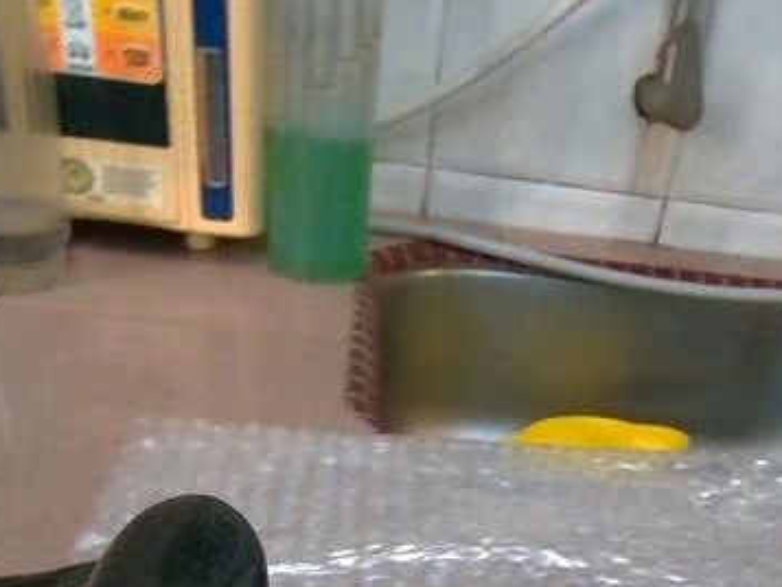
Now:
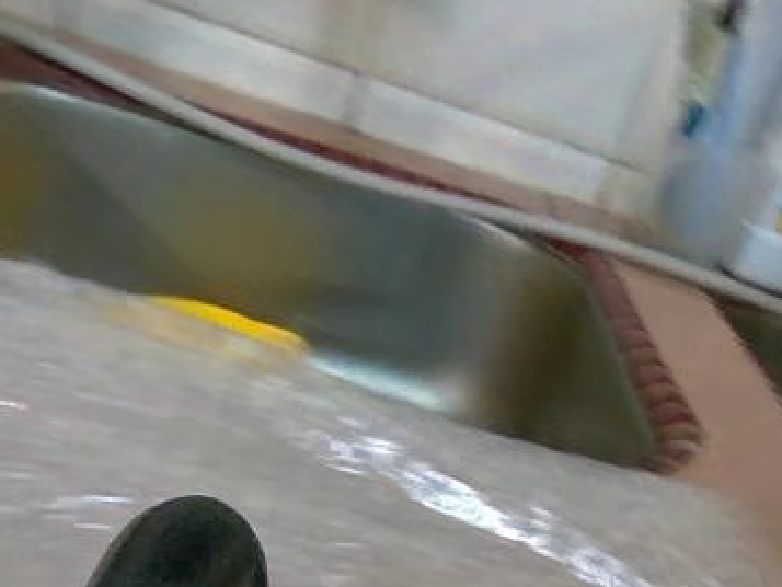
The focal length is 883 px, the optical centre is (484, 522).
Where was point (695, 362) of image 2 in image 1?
out of view
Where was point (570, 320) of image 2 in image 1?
out of view
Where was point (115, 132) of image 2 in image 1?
[505, 292]
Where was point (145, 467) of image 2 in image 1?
out of view
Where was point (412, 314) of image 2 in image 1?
[744, 393]
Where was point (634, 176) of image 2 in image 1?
out of view
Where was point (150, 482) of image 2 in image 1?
out of view
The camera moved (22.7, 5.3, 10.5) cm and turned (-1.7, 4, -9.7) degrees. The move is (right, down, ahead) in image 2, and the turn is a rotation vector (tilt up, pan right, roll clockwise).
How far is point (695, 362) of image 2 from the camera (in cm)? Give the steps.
In image 1: out of view, so can't triangulate
Depth ~ 46.9 cm
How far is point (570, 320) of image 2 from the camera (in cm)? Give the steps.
In image 1: out of view, so can't triangulate
Depth ~ 54.7 cm
